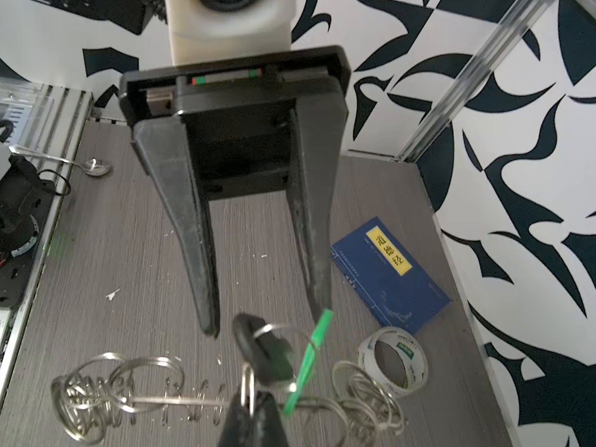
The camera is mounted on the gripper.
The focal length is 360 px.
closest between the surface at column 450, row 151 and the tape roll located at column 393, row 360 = tape roll located at column 393, row 360
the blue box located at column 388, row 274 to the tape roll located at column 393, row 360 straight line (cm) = 13
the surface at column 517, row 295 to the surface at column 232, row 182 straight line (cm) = 63
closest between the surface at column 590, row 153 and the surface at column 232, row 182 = surface at column 232, row 182
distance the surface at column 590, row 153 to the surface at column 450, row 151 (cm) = 27
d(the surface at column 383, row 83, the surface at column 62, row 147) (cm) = 63
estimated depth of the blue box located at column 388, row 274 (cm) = 67
